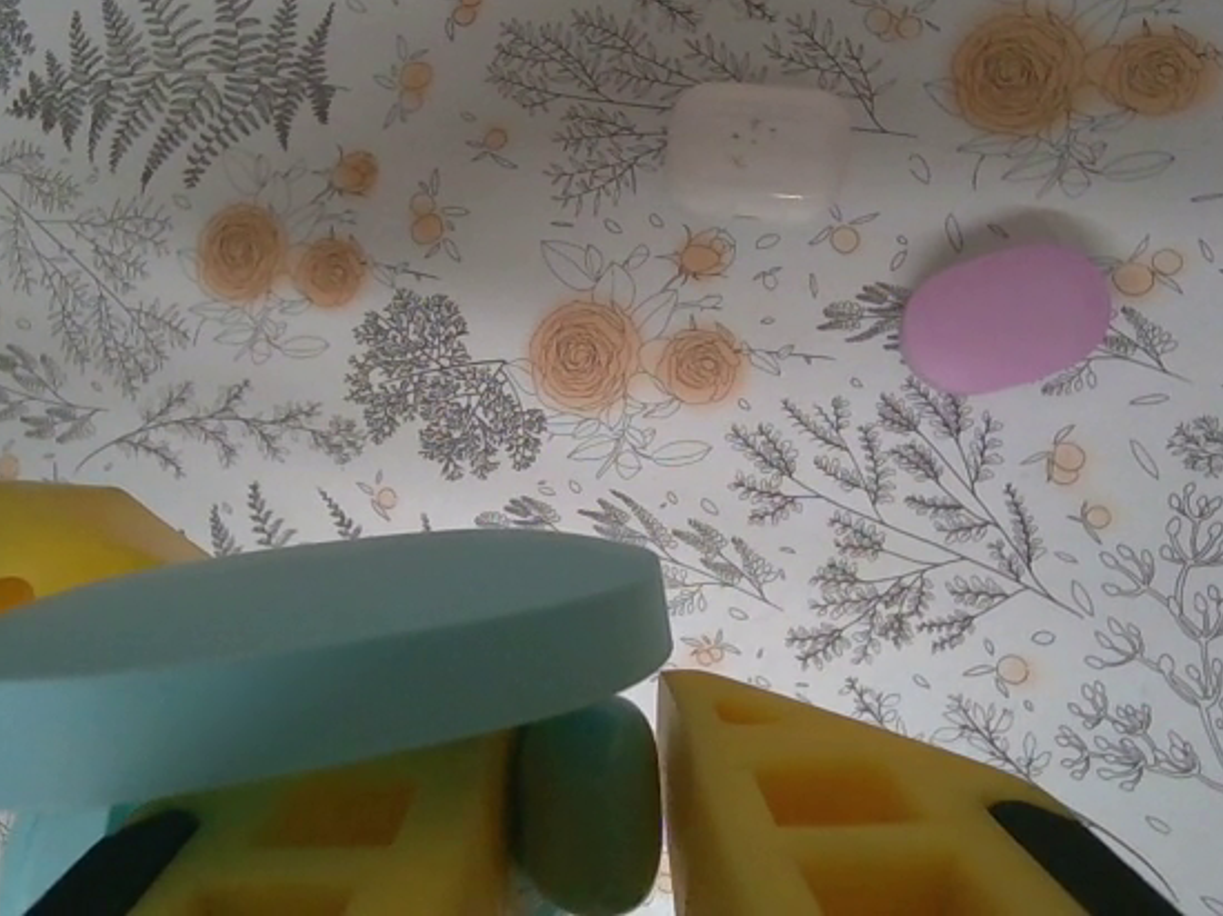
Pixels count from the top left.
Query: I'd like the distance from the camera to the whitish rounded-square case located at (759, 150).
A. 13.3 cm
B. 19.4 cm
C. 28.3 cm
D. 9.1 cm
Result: C
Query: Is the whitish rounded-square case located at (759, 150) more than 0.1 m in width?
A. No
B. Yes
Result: A
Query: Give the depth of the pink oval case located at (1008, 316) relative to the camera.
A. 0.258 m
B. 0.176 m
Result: A
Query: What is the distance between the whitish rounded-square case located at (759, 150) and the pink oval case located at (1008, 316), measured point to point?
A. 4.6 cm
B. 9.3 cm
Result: B
